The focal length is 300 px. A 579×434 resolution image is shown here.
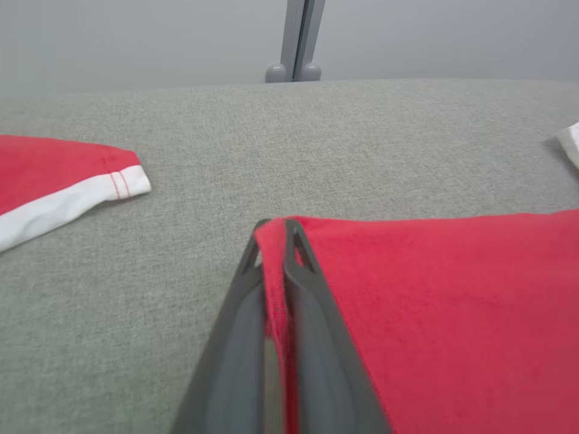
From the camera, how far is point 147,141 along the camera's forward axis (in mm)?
194

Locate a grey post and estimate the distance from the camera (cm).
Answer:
[292, 38], 50.3 cm

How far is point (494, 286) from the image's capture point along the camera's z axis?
5.68 inches

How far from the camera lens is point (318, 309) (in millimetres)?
70

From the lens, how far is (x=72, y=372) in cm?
11.2

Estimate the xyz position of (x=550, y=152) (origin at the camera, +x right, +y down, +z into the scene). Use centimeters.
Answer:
(21.7, -5.3, 23.6)

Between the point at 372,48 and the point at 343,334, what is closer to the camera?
the point at 343,334

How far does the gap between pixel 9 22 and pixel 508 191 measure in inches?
24.64

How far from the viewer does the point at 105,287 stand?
0.132m

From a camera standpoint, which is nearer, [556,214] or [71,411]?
[71,411]

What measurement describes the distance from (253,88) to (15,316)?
0.218 m

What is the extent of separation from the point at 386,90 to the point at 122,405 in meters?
0.294

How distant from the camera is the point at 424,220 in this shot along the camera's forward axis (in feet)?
0.553

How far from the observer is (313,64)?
553 millimetres

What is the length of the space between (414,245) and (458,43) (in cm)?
62.5

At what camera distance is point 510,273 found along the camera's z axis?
0.489 ft

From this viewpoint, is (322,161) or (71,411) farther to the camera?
(322,161)

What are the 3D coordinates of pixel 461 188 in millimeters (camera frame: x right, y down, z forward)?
(115, -19, 195)
